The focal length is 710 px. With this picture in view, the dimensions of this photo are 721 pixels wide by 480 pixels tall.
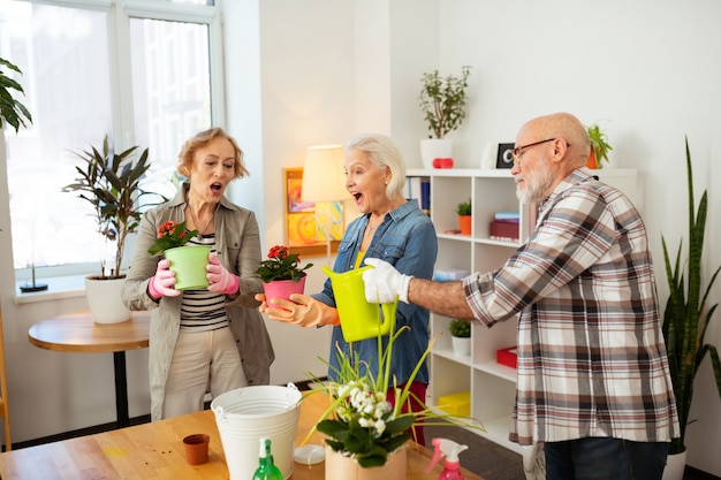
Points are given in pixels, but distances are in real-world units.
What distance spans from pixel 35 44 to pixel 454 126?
2.45 m

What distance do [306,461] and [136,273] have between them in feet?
3.54

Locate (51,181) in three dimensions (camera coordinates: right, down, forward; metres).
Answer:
(-1.77, -0.34, 4.07)

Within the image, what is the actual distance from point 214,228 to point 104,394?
1.94m

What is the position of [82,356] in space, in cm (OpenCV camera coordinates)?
(-153, 64, 391)

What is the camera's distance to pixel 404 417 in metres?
1.35

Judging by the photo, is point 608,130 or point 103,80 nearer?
point 608,130

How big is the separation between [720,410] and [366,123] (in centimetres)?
256

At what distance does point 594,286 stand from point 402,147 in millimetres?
2730

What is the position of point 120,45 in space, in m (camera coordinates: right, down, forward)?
(-1.43, -1.16, 4.23)

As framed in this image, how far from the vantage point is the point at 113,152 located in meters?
4.26

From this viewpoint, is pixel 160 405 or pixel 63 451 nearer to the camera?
pixel 63 451

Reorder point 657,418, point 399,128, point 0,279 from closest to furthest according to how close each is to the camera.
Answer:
point 657,418 < point 0,279 < point 399,128

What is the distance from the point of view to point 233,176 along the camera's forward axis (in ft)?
8.45

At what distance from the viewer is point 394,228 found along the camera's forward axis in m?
2.25

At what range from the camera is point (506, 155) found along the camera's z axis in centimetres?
360

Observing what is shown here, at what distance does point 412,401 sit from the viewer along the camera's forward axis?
2303 mm

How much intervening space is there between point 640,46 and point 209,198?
214 cm

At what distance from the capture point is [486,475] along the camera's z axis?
3328 mm

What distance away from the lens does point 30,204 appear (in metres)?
4.02

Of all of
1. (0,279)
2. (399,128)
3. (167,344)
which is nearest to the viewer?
(167,344)

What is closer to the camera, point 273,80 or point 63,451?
point 63,451

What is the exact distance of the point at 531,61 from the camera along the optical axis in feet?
12.6
